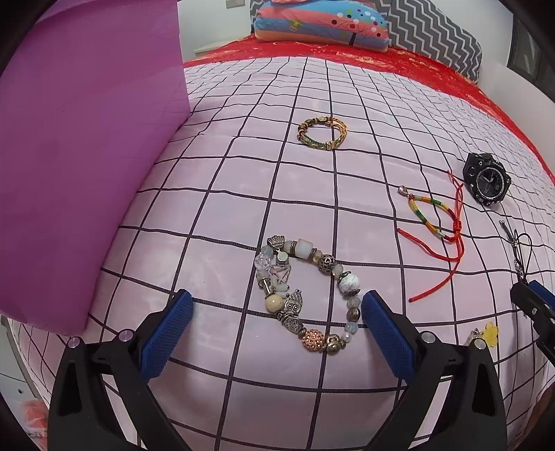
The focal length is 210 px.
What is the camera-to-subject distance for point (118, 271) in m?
0.120

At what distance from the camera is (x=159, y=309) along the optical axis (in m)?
0.106

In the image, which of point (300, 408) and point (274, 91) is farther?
point (274, 91)

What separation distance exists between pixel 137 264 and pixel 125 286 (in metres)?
0.018

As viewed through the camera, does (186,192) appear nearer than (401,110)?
Yes

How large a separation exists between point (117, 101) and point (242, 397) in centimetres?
21.1

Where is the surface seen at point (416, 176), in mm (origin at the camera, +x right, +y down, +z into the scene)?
(132, -53, 167)

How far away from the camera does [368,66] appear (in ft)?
1.435

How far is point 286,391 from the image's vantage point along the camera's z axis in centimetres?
8.7

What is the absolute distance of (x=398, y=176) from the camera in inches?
6.52

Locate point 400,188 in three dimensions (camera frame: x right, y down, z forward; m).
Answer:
(0.104, -0.037, 0.157)

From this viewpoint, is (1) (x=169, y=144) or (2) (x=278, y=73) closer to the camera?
(1) (x=169, y=144)

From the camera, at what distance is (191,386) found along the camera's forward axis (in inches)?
3.32

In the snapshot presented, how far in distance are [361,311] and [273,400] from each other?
6.9 centimetres

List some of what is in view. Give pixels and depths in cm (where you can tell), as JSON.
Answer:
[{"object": "beaded charm bracelet", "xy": [307, 293]}, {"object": "checked bedspread", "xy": [242, 166], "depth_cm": 16.7}]

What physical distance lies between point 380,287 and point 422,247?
0.050 meters

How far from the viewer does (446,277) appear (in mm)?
115

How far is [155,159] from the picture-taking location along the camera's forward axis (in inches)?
7.18
